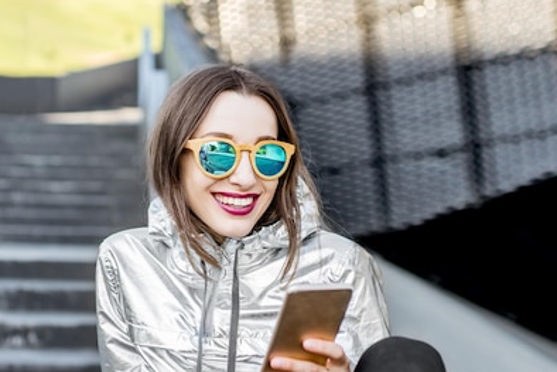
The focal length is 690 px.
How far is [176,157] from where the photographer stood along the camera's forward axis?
1.49m

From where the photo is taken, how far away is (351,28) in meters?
4.62

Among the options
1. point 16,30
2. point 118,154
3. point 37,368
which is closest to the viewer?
point 37,368

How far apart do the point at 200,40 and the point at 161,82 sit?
617 mm

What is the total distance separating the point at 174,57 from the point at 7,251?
185cm

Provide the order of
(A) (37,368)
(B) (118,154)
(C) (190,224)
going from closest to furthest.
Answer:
1. (C) (190,224)
2. (A) (37,368)
3. (B) (118,154)

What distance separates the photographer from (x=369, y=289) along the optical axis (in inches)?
58.4

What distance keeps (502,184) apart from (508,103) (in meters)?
0.48

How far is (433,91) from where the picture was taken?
4.37m

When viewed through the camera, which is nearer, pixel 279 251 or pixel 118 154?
pixel 279 251

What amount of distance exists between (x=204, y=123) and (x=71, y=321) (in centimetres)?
197

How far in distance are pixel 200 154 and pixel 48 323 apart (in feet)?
6.60

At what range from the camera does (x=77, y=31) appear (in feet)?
48.6

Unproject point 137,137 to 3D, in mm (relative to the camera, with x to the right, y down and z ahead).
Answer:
(-1142, -390, 5575)

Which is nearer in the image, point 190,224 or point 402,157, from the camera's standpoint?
point 190,224

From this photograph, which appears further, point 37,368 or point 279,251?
point 37,368

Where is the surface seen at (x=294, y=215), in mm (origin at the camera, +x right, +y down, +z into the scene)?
(34, 64, 1503)

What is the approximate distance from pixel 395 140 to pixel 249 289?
3.18m

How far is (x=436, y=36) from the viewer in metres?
4.36

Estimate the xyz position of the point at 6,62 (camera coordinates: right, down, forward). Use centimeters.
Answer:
(-514, -233, 1282)

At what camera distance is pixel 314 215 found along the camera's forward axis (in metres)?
1.49

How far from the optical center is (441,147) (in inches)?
170

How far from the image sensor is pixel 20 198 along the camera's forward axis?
463cm
